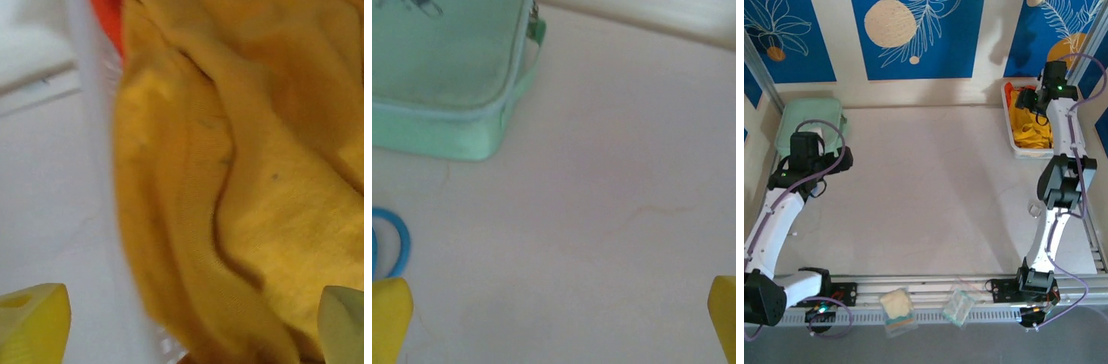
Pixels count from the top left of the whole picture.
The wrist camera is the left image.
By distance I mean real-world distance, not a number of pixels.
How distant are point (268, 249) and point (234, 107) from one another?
58mm

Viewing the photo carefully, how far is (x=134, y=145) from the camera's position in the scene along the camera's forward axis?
17.3cm

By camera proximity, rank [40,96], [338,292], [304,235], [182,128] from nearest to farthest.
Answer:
1. [338,292]
2. [304,235]
3. [182,128]
4. [40,96]

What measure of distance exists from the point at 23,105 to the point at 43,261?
0.477 ft

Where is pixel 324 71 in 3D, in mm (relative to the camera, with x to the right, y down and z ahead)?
(58, -45, 149)

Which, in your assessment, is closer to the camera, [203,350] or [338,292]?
[338,292]

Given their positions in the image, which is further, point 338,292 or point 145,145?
point 145,145

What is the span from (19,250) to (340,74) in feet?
0.94

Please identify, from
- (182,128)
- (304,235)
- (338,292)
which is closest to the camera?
(338,292)

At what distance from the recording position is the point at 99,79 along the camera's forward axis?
0.21 meters

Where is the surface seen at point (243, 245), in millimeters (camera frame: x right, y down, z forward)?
(24, 24, 144)

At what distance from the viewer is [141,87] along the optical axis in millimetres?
168

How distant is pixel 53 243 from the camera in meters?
0.32

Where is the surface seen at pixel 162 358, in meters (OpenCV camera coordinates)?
(-0.009, 0.085, 0.183)

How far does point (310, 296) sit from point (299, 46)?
0.333 feet

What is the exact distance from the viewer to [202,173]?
15.9 centimetres

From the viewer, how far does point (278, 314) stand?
0.14 m

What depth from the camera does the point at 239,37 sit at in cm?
17.2

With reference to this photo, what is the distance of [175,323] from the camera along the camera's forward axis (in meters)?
0.17

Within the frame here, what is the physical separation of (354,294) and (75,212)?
0.27 meters

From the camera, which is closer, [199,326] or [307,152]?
[307,152]

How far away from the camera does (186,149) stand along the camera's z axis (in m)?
0.16

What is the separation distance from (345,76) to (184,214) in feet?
0.28
